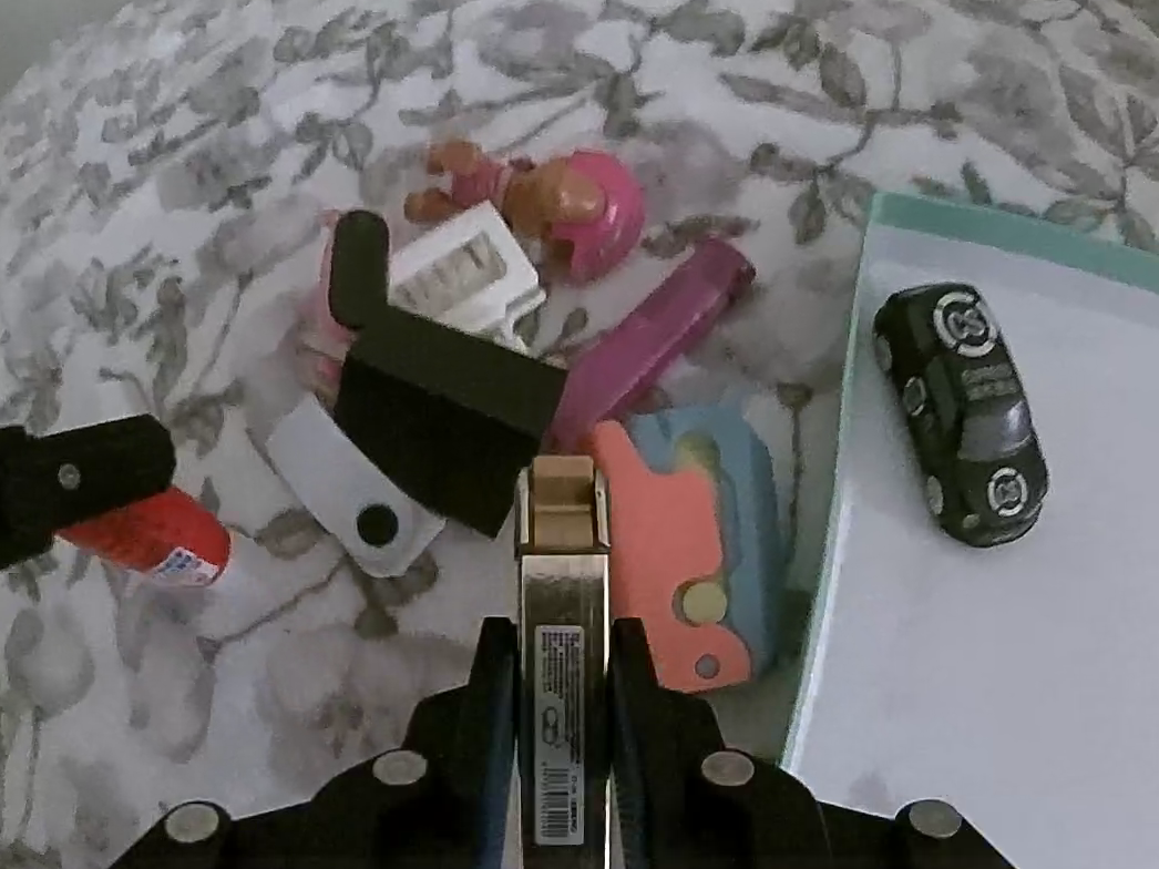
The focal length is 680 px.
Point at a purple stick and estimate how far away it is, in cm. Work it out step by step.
Location: (657, 344)
Opposite edges: (620, 321), (666, 371)
Size in the image = √((666 - 620)² + (371 - 321)²) = 68 px
Real size ≈ 2.0 cm
Distance from the camera = focal length · real size / size in the image = 680 · 2.0 / 68 = 20.0 cm
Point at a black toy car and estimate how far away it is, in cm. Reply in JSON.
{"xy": [968, 425], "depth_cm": 14.1}
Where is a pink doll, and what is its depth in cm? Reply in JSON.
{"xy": [573, 198], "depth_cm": 18.0}
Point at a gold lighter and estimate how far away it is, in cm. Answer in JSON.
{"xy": [564, 651], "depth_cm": 10.4}
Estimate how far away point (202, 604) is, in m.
0.20
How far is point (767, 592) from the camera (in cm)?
14.7
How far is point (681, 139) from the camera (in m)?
0.23
